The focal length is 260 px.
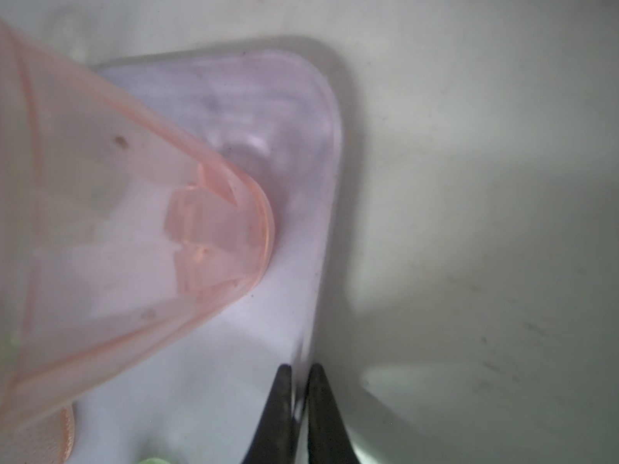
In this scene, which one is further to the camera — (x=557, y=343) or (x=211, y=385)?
(x=211, y=385)

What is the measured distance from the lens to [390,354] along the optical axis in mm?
89

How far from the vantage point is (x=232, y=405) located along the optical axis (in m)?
0.109

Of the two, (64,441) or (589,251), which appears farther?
(64,441)

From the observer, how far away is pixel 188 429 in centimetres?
11.4

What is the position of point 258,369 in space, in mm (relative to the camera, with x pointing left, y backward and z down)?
(21, -106, 52)

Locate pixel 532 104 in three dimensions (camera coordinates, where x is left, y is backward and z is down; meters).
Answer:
(-0.061, -0.073, -0.033)

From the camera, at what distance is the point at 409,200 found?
8.4cm

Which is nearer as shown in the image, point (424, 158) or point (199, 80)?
point (424, 158)

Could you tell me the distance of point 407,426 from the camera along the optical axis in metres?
0.087

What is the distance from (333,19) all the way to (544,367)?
11.9 centimetres

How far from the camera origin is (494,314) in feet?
0.253

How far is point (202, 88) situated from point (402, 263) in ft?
0.338

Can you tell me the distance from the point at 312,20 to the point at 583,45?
0.258 feet

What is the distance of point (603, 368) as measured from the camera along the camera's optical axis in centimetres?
6.9

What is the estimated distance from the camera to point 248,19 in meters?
0.103

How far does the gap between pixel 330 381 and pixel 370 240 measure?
5.1 cm

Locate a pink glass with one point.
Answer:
[91, 202]
